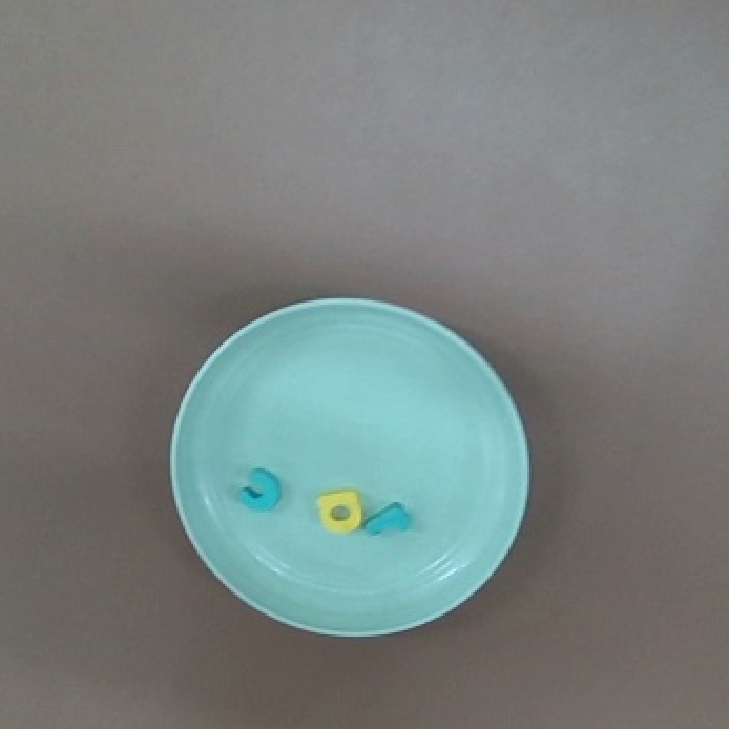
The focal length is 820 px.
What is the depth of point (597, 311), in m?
0.434
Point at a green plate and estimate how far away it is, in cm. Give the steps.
Pixel: (358, 396)
Edge pixels: (173, 467), (528, 467)
Span in pixels = 528 - 173 = 355 px
Physical span ≈ 19.7 cm
Depth = focal length · physical span / span in pixels = 820 · 19.7 / 355 = 45.5 cm
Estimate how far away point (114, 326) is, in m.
0.465
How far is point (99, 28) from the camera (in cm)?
41.4
